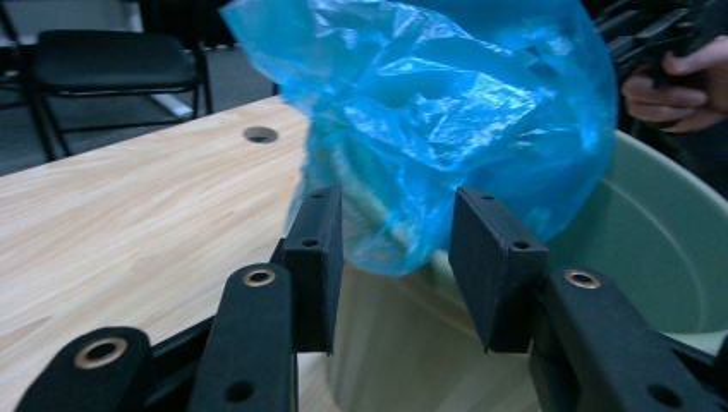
[INFO] viewer distance to the spot at (184,109): 1662mm
[INFO] dist the spot at (170,268) to the spot at (618,23): 416mm
[INFO] distant one of the spot at (182,81), the spot at (428,351): the spot at (182,81)
[INFO] the spot at (182,81) / the spot at (428,351) distance: 1112mm
[INFO] closer to camera (the spot at (188,246) vs the spot at (618,23)): the spot at (618,23)
